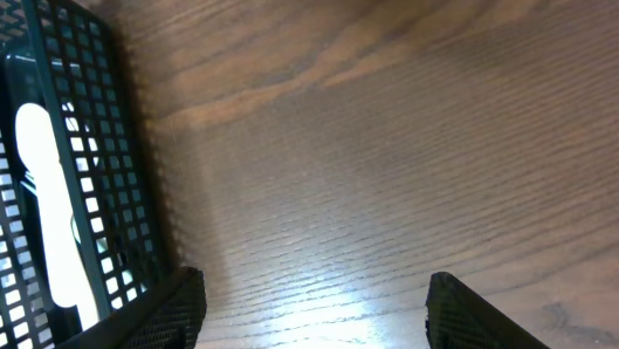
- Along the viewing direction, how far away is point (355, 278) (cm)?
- 26.8 cm
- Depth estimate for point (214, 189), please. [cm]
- 28.3 cm
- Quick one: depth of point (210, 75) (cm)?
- 27.6 cm
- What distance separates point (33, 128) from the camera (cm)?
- 28.7 cm
